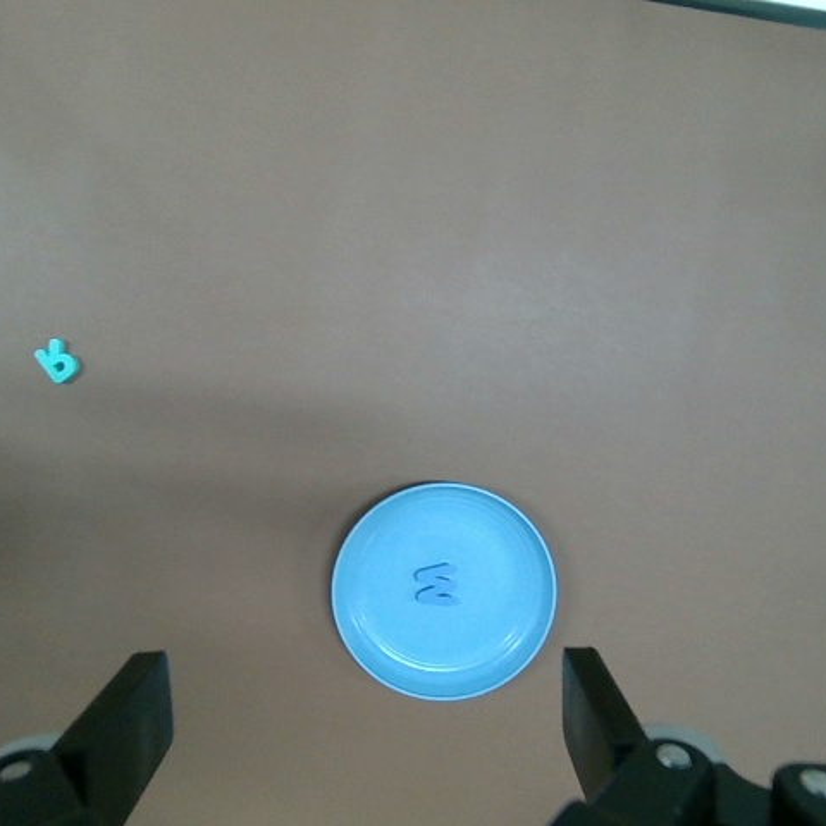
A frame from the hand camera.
Side offset from my fingertips to the blue plate at (444, 580)?

4.5cm to the right

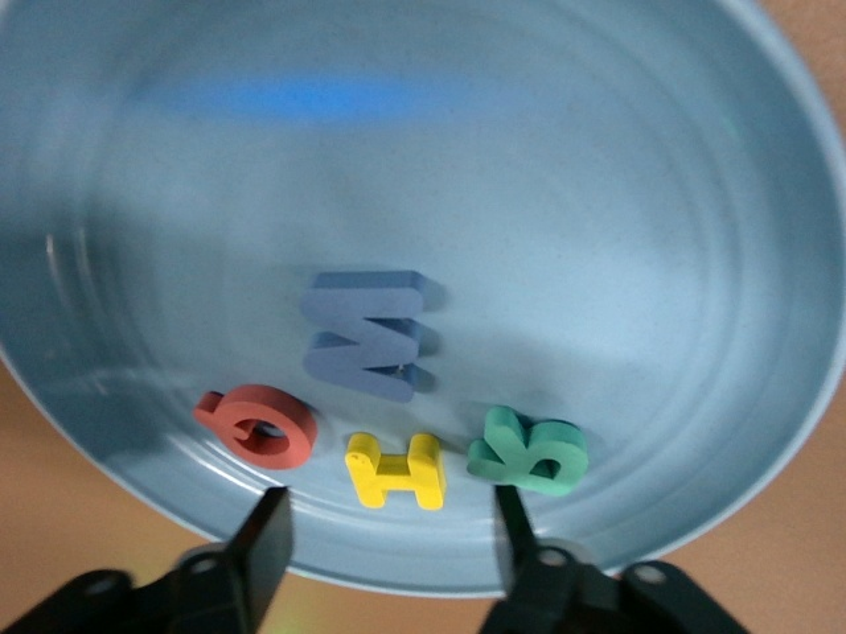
Side offset from my fingertips to the blue plate at (610, 177)?

4.9cm to the right

